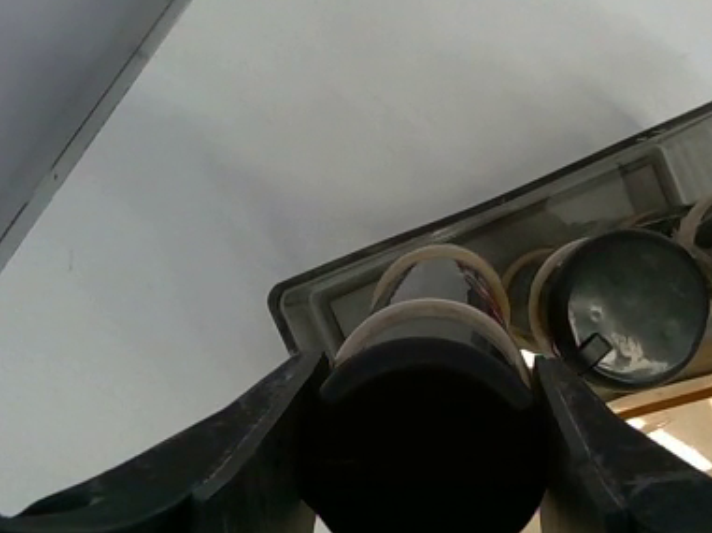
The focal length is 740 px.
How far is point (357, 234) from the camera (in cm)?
28.2
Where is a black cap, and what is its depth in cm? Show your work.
Pixel: (626, 300)
Endpoints: (544, 309), (709, 309)
Size in pixels = 709 - 544 = 165 px
Real size ≈ 4.1 cm
Distance from the camera = focal length * real size / size in pixels = 740 * 4.1 / 165 = 18.4 cm
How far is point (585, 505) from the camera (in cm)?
8.4
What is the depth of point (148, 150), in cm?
27.5
